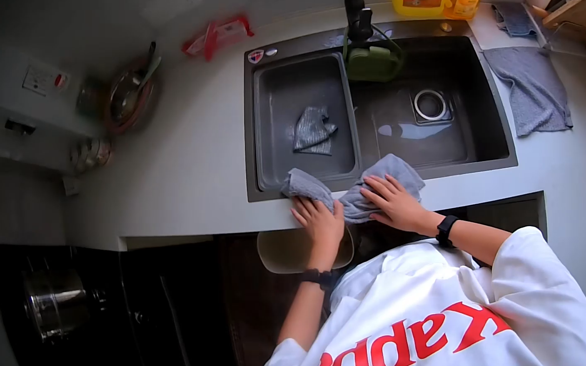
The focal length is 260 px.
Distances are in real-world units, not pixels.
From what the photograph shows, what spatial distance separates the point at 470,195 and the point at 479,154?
19.7cm

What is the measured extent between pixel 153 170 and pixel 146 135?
5.06 inches

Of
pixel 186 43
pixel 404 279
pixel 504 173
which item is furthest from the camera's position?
pixel 186 43

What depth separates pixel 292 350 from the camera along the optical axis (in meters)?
0.34

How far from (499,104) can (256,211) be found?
2.169 feet

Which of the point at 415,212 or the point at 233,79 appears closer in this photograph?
the point at 415,212

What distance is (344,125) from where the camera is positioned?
64.1 centimetres

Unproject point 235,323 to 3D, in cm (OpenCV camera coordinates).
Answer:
(-35.4, 83.3, 133.8)

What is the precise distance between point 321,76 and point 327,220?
0.43 meters

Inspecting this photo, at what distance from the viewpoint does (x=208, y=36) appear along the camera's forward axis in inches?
25.42

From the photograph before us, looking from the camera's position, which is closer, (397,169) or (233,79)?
(397,169)

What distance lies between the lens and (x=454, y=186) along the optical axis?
1.576 ft

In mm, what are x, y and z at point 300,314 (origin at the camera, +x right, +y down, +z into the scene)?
(11, 226, 402)

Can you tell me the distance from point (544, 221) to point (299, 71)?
2.609ft

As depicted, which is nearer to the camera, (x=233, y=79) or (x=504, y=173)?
(x=504, y=173)

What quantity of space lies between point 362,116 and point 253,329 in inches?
52.93

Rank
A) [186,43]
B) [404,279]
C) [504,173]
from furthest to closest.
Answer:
[186,43] > [504,173] > [404,279]

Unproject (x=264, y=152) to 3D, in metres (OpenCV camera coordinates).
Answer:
(-0.072, -0.077, 0.652)

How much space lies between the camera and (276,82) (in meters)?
0.72

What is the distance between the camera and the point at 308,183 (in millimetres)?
546

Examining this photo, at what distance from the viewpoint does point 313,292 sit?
0.42m

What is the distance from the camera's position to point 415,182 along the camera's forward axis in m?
0.50

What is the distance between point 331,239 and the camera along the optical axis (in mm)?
481
